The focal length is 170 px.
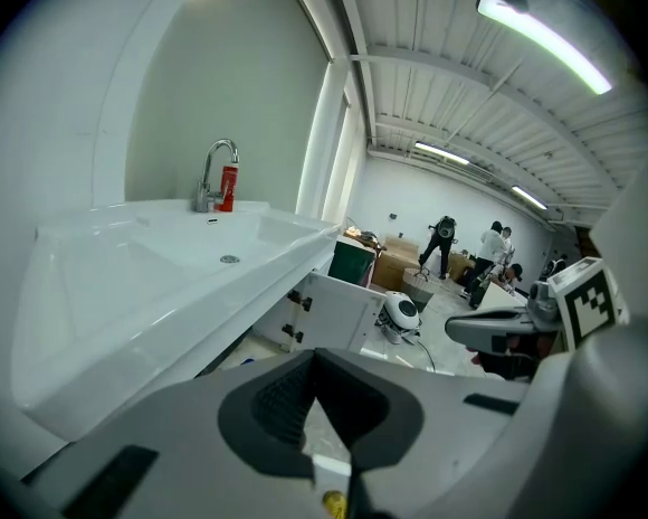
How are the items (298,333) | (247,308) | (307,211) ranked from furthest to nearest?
1. (307,211)
2. (298,333)
3. (247,308)

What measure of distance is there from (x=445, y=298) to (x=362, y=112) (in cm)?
353.0

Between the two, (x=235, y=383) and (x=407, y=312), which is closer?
(x=235, y=383)

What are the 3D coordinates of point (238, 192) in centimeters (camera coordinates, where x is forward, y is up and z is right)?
(88.3, 39.5, -49.4)

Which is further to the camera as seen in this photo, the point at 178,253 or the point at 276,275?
the point at 178,253

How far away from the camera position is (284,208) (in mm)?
1495

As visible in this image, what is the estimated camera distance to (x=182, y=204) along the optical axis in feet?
1.534

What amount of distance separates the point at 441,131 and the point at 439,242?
86.65 inches

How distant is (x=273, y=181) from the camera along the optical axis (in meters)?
1.188

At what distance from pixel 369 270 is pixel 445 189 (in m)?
4.044

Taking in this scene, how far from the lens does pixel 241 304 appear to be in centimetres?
18.8

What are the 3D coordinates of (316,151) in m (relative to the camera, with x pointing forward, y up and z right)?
(1.570, 1.107, -0.062)

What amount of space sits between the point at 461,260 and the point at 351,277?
3.625m

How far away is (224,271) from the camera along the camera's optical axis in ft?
0.558

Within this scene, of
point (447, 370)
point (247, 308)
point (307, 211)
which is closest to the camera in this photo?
point (247, 308)

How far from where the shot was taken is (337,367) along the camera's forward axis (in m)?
0.081

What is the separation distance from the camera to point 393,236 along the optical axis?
2587 millimetres

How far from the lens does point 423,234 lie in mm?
4124

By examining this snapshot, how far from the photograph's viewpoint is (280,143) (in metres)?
1.103

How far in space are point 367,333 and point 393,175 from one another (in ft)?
15.086

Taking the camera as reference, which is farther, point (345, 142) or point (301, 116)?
point (345, 142)

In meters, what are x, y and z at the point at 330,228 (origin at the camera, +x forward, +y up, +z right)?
(0.656, 0.121, 0.024)

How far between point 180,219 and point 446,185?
522.1 cm
